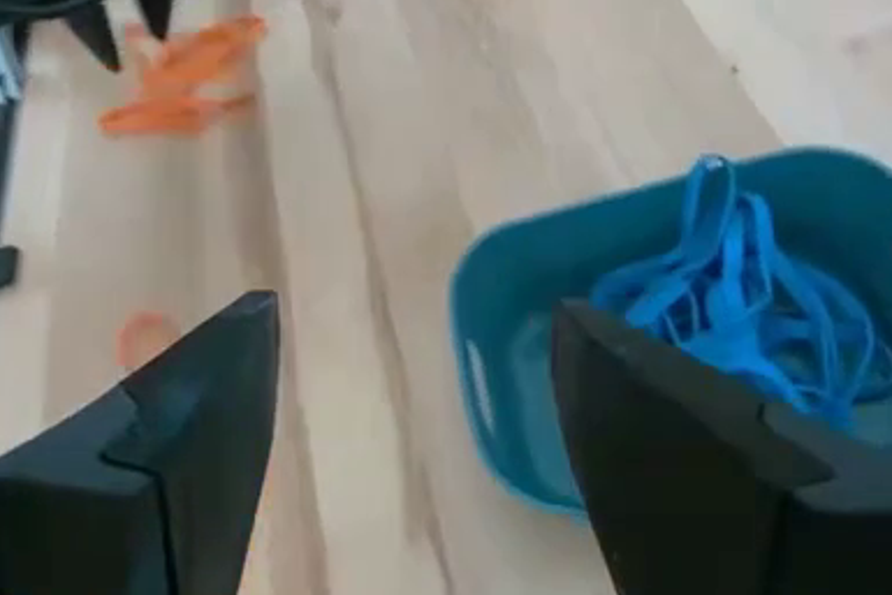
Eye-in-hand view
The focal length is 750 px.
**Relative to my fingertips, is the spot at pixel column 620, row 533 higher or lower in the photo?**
lower

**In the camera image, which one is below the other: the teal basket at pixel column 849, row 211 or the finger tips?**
the finger tips

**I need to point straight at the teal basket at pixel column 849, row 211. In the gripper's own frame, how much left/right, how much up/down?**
16.6 centimetres right, then 4.2 centimetres down

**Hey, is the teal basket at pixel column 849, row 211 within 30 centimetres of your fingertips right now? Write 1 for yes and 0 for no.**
1

